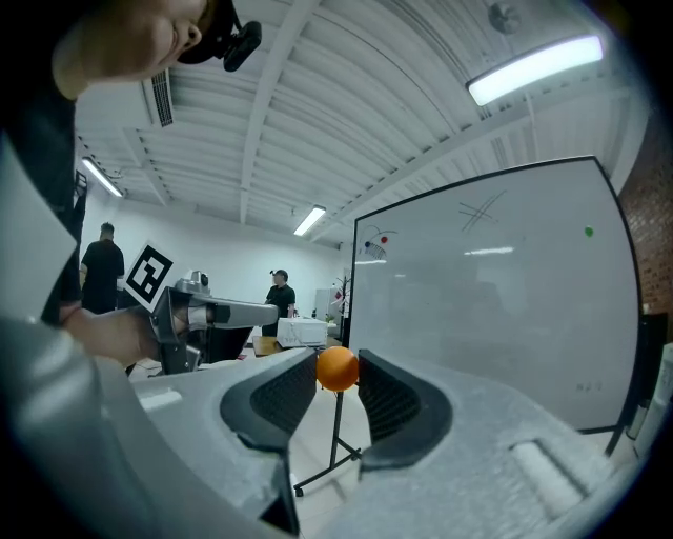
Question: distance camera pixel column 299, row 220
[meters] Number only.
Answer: 3.488

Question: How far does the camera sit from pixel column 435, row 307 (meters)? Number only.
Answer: 0.512

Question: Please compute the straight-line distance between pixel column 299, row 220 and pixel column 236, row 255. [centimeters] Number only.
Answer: 163.9

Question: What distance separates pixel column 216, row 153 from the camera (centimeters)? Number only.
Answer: 156.2

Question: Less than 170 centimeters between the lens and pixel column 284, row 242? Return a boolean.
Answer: false

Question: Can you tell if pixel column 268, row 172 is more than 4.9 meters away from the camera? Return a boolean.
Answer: false

